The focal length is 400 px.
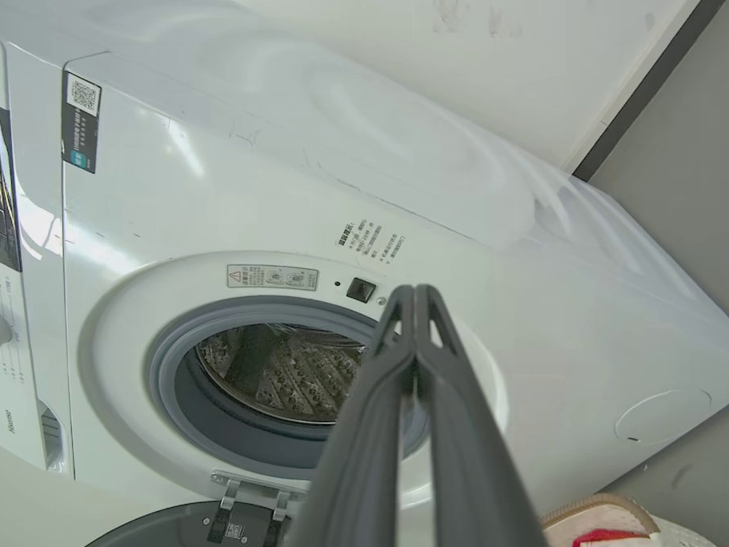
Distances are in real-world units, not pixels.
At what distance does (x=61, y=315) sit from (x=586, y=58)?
0.923m

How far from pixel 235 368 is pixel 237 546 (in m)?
0.303

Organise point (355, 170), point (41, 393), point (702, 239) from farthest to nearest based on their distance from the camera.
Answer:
1. point (702, 239)
2. point (41, 393)
3. point (355, 170)

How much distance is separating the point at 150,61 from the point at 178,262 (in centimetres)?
16.0

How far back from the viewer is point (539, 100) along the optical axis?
791 mm

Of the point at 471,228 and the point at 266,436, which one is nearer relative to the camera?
the point at 471,228

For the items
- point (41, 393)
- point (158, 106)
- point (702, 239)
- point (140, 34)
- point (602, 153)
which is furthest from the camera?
point (602, 153)

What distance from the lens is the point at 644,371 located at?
383mm

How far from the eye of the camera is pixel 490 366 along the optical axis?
0.394 metres

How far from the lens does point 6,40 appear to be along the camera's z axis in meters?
0.263

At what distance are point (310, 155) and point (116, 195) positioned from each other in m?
0.149

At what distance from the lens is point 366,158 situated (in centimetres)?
34.8

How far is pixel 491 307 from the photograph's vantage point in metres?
0.347

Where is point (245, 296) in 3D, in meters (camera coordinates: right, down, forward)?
(-0.113, 0.022, 0.391)

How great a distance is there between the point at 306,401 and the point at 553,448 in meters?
0.493

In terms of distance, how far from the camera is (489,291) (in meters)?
0.336

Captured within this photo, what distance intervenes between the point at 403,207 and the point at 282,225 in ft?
0.310

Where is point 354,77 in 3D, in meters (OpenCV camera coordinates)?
(-0.014, -0.292, 0.591)

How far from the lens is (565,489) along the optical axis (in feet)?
1.764

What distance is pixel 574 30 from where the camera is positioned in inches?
27.85

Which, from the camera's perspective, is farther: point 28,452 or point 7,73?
point 28,452

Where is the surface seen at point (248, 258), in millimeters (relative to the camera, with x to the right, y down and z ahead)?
(-101, -14, 360)
